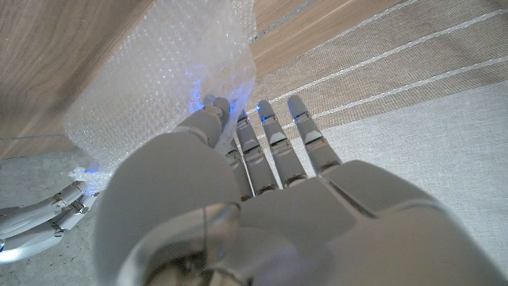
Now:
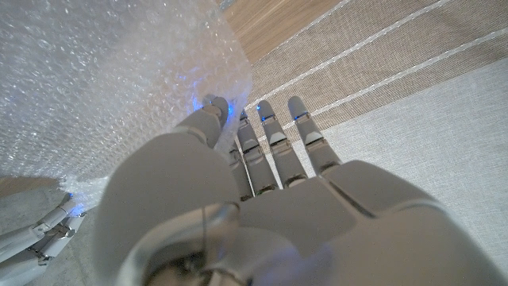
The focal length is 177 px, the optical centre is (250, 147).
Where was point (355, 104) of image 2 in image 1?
[365, 107]
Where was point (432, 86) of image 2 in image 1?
[433, 99]
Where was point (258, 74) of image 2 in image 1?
[286, 73]
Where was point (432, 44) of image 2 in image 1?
[437, 64]
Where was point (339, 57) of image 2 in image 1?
[357, 66]
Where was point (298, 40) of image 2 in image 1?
[324, 49]
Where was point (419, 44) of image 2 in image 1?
[426, 63]
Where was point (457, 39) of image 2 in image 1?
[459, 62]
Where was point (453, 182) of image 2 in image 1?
[441, 181]
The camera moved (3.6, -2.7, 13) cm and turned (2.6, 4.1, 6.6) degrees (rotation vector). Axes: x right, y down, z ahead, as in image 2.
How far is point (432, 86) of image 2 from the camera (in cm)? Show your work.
Match in image 1: (433, 99)
Lens distortion: small
Corrected for the turn = (433, 99) rotated by (-2.6, -4.1, -6.6) degrees = (401, 92)
Shift in x = 401 - 432 = -31 px
Pixels from centre = 401 - 250 = 151 px
Depth = (focal length * move right - pixels from centre * move ahead) / shift = (177 * 3.6 - 151 * 13) / (-31) = (637.2 - 1963) / (-31) = -1325.8 / (-31) = 42.8 cm
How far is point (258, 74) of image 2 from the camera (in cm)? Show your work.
Match in image 1: (286, 73)
Lens distortion: small, but non-square pixels can throw off triangulation
Depth by eye ≈ 56.3 cm
